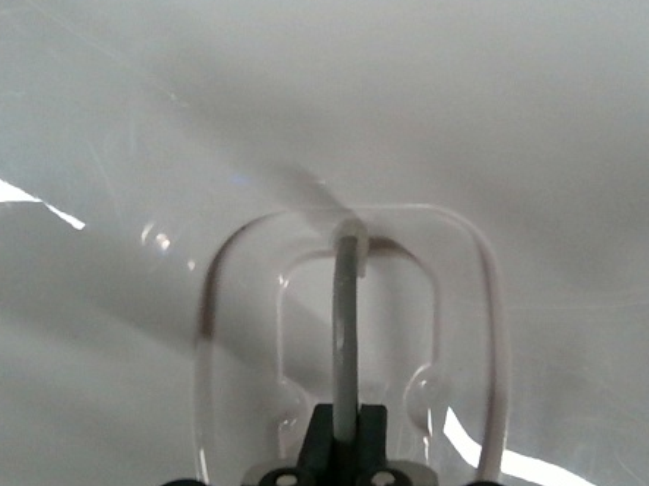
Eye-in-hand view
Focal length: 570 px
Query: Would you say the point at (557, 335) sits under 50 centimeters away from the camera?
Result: Yep
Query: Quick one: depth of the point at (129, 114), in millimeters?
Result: 182 millimeters
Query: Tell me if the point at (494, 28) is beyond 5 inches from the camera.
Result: Yep
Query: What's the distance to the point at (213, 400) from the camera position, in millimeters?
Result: 199 millimeters
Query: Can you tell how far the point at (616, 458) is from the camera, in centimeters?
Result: 20 centimeters
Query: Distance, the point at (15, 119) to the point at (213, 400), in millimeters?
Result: 108 millimeters
